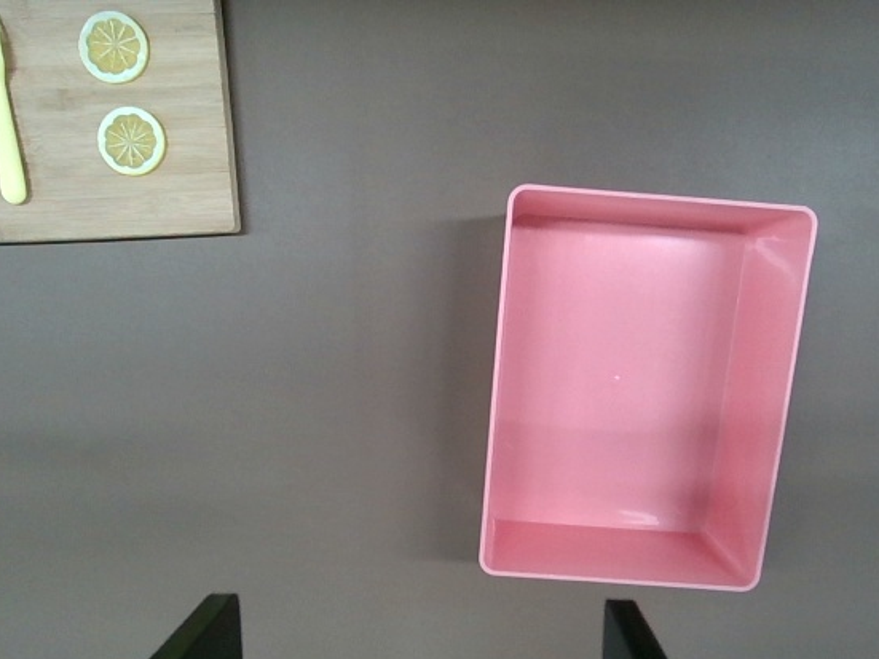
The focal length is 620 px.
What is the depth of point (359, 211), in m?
0.571
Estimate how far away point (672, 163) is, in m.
0.561
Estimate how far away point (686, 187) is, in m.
0.565
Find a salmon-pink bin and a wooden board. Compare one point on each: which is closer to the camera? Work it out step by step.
Salmon-pink bin: pixel (774, 401), depth ≈ 51.1 cm
Wooden board: pixel (98, 200), depth ≈ 56.3 cm
Compare the depths: 51.1 < 56.3
Closer to the camera: salmon-pink bin
